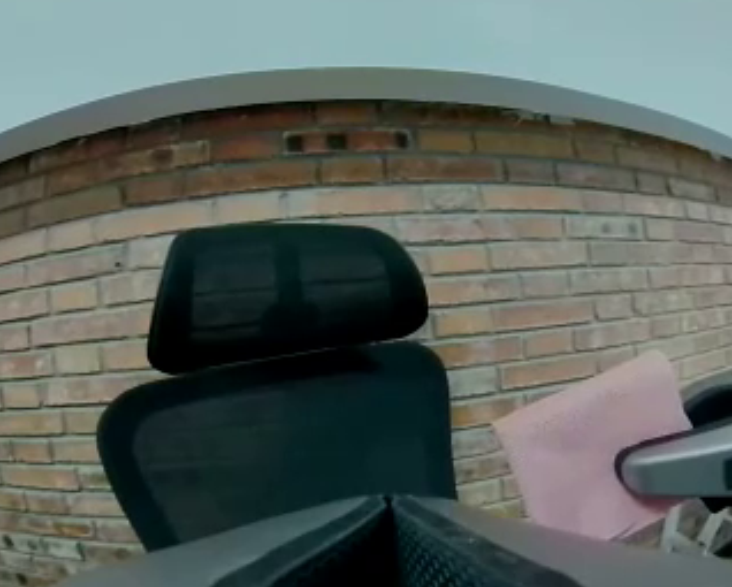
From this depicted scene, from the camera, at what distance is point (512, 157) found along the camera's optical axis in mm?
666

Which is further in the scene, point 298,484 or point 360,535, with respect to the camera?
point 298,484

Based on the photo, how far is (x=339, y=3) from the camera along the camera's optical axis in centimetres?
48.3

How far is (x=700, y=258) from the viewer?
2.361ft

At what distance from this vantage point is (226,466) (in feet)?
1.37

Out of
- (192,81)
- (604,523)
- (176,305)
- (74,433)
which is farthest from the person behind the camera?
(74,433)

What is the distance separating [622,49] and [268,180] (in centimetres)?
76.4

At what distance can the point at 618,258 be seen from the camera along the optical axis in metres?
0.69

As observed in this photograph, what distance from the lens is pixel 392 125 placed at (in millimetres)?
641

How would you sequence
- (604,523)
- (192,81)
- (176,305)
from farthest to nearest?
1. (192,81)
2. (176,305)
3. (604,523)

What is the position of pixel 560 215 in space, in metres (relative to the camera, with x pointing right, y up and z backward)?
(0.410, 0.173, -0.672)

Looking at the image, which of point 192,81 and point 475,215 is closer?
point 192,81

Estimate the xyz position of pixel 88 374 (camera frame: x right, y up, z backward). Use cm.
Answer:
(-54.2, -14.6, -56.7)

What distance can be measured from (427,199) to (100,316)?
0.66 meters

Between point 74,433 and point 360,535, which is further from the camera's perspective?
point 74,433

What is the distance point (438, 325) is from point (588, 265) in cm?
37.1

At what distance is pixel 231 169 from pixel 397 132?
31.7 cm

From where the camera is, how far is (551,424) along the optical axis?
163 millimetres

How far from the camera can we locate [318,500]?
0.45 meters

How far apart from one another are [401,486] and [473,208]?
0.52m

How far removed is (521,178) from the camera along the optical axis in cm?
66.6

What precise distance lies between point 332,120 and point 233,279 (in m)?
0.40

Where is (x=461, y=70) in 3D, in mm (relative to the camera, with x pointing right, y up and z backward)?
(149, 365, -505)
